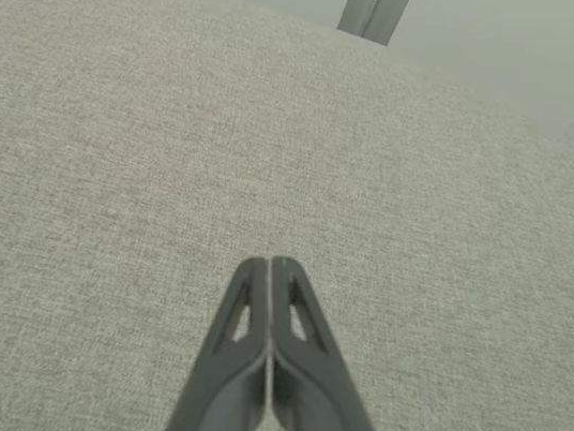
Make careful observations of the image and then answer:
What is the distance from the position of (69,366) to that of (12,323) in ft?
0.07

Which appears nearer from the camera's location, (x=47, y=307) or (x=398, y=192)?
(x=47, y=307)

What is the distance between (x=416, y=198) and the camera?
0.27 m

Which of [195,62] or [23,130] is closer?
[23,130]

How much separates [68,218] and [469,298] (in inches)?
6.56

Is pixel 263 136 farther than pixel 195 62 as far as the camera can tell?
No

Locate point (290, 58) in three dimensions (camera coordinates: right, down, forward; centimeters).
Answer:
(0.3, -10.1, 34.3)

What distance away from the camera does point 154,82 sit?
0.27 m

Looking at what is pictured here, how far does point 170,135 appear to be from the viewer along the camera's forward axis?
0.24m

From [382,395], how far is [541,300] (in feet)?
0.34

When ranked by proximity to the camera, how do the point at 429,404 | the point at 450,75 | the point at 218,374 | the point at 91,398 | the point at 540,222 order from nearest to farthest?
the point at 218,374 < the point at 91,398 < the point at 429,404 < the point at 540,222 < the point at 450,75

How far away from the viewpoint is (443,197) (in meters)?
0.28

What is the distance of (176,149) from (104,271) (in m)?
0.08

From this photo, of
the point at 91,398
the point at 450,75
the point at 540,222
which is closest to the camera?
the point at 91,398

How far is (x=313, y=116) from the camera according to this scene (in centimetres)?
29.3

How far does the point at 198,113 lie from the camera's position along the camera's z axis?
0.849 feet

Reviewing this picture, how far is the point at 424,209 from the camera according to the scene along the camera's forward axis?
261 millimetres

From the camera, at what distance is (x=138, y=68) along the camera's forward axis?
27.3cm

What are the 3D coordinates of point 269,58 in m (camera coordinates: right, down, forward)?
(-0.011, -0.098, 0.332)

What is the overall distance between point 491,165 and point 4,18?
28.2cm

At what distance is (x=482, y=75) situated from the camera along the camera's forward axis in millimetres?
787

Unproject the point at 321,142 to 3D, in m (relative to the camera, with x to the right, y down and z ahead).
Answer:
(0.019, -0.038, 0.276)

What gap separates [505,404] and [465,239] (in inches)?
3.35
